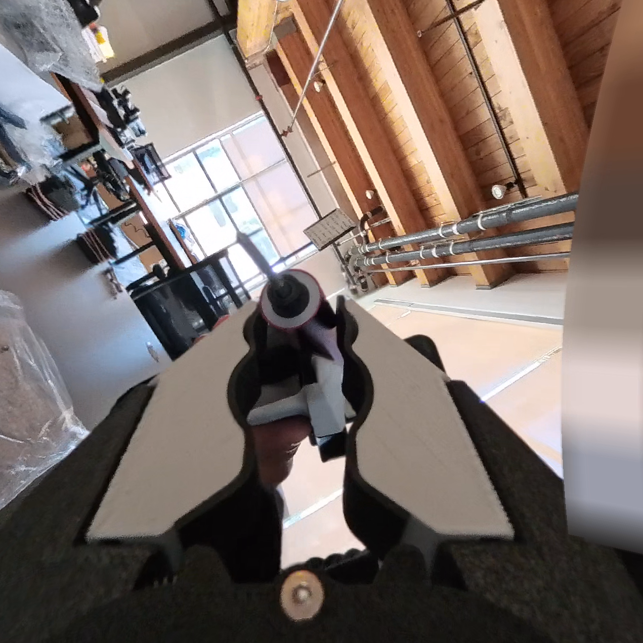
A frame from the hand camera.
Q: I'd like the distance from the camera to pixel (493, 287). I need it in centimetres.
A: Around 405.3 cm.
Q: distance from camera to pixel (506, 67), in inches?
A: Approximately 106.3 in.
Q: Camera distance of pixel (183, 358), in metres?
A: That's 0.099 m.
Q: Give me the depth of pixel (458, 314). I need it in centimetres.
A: 396.2 cm or so.
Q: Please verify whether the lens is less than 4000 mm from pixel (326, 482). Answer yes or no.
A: yes
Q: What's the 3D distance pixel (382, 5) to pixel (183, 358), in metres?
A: Estimated: 4.473 m.
